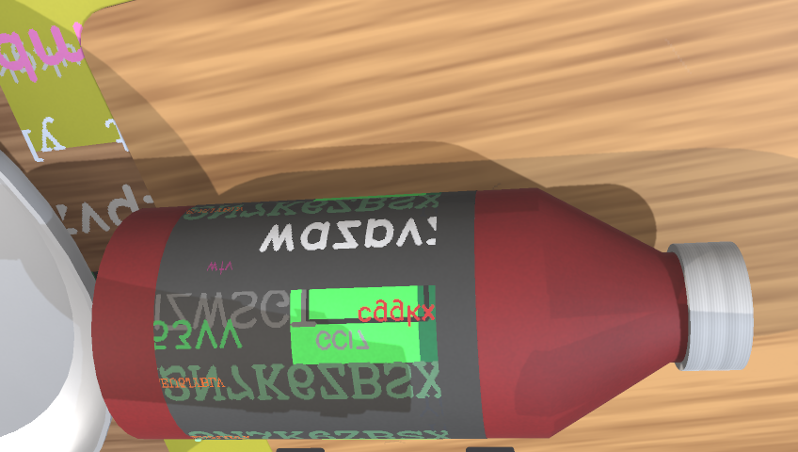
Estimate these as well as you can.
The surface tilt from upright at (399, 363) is 71 deg.
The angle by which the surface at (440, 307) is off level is 39 deg.
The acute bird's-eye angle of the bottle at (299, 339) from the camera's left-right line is 7 deg.
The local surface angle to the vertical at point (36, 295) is 90 deg.
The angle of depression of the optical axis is 58 deg.
